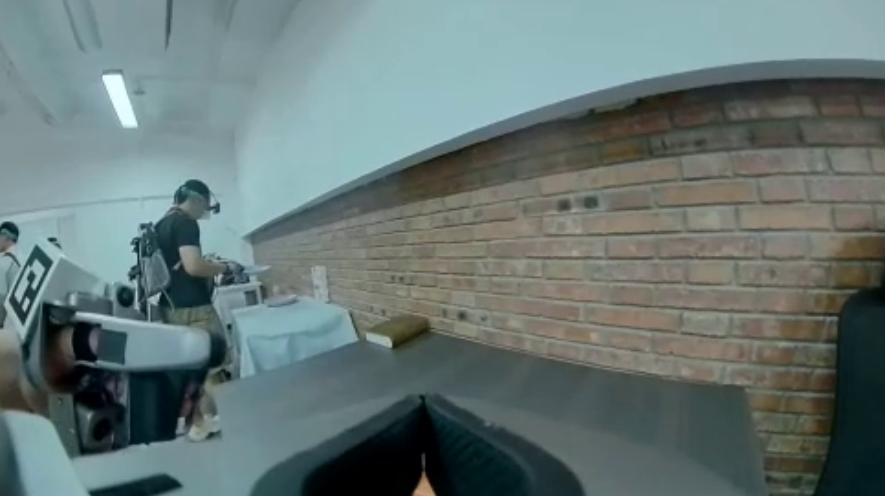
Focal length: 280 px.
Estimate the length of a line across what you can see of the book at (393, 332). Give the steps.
True span ~ 21.1 cm
Opposite edges: (374, 342), (421, 318)
Span in the image = sqrt((421 - 374)**2 + (342 - 318)**2) = 53 px
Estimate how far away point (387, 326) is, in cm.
106.0
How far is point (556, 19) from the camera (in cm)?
47.5
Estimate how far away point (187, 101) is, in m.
2.40
